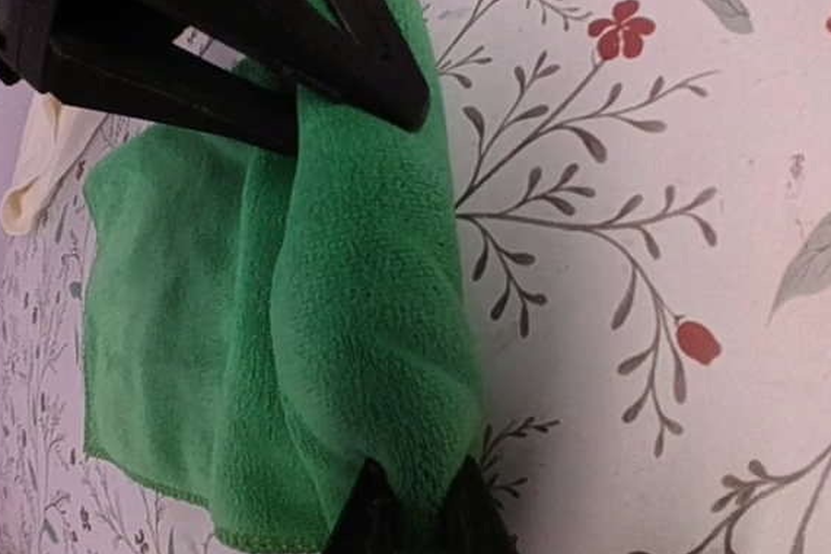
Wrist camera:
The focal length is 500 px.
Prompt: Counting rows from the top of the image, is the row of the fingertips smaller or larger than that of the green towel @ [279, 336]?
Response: Larger

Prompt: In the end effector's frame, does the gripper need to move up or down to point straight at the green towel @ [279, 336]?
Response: Up

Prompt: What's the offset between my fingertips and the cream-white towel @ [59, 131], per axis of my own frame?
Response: Left: 12.5 inches, up: 0.3 inches, forward: 11.4 inches

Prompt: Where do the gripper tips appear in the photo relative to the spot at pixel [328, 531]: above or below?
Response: Above

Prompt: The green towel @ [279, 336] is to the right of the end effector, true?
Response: No

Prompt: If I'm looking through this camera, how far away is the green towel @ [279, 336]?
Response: 3.8 inches

